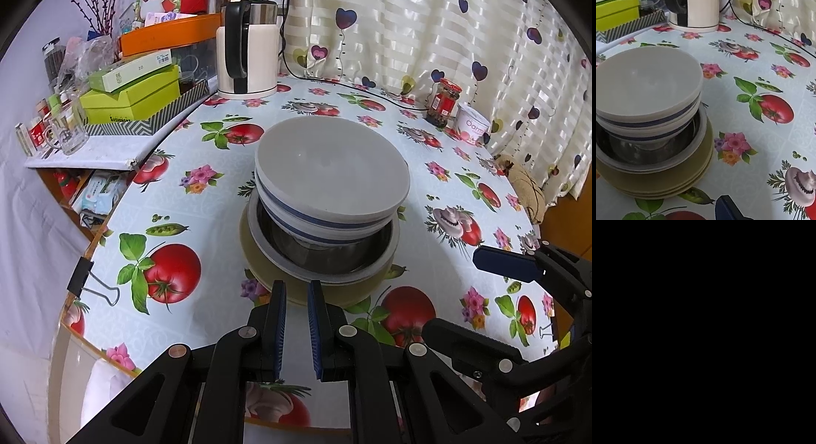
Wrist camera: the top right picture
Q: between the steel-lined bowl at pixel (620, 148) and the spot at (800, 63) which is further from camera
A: The spot at (800, 63)
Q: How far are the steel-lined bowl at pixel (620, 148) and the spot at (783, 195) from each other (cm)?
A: 20.1 cm
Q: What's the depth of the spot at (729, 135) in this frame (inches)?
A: 10.8 in
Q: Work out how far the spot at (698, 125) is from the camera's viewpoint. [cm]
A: 20.8 cm
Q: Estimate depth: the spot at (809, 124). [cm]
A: 31.5 cm
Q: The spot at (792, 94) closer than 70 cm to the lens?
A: Yes
